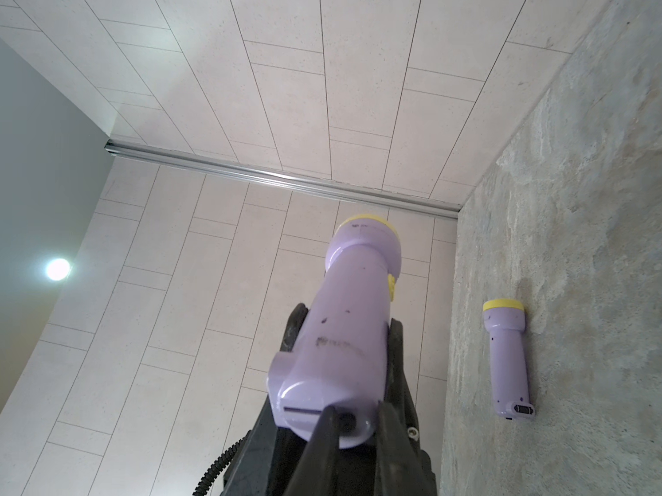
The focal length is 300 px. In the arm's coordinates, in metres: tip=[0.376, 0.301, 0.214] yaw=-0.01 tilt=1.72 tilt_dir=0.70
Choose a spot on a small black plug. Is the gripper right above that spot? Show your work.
Small black plug: pixel (346, 421)
Spot straight below the gripper: (355, 416)
Offset right in the image ≈ -0.002 m
Offset up in the image ≈ 0.002 m
Image right, in the arm's axes = (cos(yaw), sin(yaw)) = (cos(-0.01), sin(-0.01)) = (1.000, -0.010)
Image up, in the arm's axes = (-sin(yaw), cos(yaw)) = (0.010, 1.000)
Move = offset right × image right + offset up × image up = -0.002 × (1.000, -0.010) + 0.002 × (0.010, 1.000) = (-0.002, 0.002) m
New position = tip + move = (0.376, 0.301) + (-0.002, 0.002) = (0.374, 0.303) m
Length of the move = √((-0.002)² + 0.002²) = 0.003 m
Lined up (within 0.02 m)? 0.003 < 0.02, so yes
